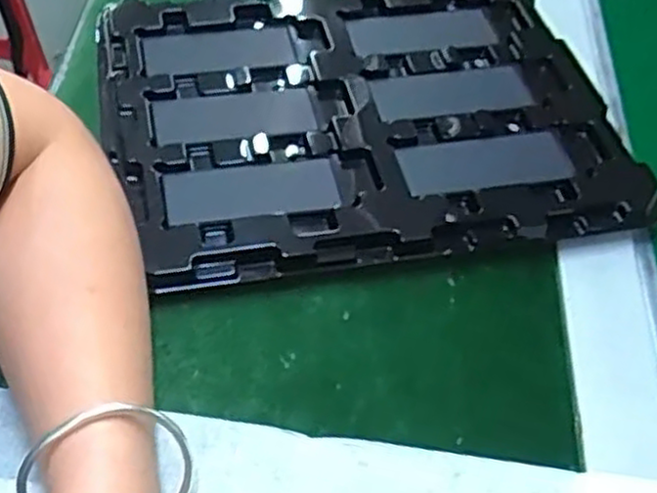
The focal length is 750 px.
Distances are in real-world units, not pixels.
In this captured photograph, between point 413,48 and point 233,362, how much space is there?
0.24 metres

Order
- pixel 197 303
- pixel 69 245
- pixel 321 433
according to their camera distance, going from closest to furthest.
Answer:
pixel 69 245 → pixel 321 433 → pixel 197 303

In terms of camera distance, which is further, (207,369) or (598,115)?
(598,115)

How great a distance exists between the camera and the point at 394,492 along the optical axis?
32.2cm

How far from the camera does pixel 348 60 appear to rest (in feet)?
1.55

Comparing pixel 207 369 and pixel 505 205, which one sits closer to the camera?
pixel 207 369

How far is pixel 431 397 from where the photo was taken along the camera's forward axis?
1.152ft

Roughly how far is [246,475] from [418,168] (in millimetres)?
194

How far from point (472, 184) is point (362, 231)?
7.0cm

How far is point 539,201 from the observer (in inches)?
16.30

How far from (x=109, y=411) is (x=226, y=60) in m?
0.27

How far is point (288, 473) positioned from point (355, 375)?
0.06 metres

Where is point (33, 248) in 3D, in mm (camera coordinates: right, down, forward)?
(-121, 1, 297)

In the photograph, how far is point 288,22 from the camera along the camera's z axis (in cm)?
49.2

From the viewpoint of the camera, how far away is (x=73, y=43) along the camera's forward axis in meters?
0.47

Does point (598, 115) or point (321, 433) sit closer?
point (321, 433)

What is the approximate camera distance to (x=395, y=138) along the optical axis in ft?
1.42

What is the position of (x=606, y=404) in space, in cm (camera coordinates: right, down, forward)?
(12.7, 7.4, 35.9)

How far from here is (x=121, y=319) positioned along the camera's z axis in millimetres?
300

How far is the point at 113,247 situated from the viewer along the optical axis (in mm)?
302

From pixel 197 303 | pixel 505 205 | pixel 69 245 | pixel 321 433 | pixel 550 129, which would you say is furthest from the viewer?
pixel 550 129

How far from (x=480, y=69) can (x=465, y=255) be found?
141 mm

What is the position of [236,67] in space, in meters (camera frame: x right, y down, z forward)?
(-0.057, -0.109, 0.462)
